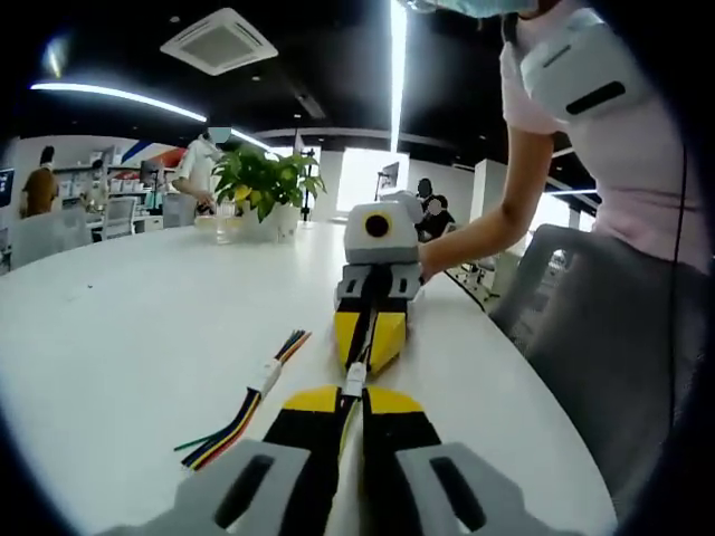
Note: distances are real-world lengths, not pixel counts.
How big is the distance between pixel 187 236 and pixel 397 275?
854 mm

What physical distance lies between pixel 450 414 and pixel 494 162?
217.68 inches

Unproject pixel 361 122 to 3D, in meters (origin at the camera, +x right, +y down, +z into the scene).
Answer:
(0.122, -3.307, 4.234)

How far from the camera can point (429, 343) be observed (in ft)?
0.738

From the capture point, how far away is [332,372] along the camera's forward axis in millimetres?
166

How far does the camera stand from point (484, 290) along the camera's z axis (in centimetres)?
331.7

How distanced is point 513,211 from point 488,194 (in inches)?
194.57

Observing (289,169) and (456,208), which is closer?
(289,169)

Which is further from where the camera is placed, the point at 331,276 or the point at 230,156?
the point at 230,156

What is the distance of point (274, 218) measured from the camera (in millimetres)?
682

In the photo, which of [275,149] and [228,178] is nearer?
[228,178]

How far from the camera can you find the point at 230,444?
0.087m

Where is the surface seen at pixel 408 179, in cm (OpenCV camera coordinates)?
(127.2, -236.5, 523.6)

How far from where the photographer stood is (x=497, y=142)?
11.358 ft

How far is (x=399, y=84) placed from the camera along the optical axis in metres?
2.089

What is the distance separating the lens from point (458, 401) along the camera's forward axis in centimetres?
14.2

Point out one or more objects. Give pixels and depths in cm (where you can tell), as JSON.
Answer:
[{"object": "spare cable", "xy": [253, 400]}, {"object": "person", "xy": [603, 144]}, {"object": "white table", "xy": [123, 335]}, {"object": "potted plant", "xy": [261, 180], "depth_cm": 61.8}]

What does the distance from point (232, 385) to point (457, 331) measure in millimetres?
239
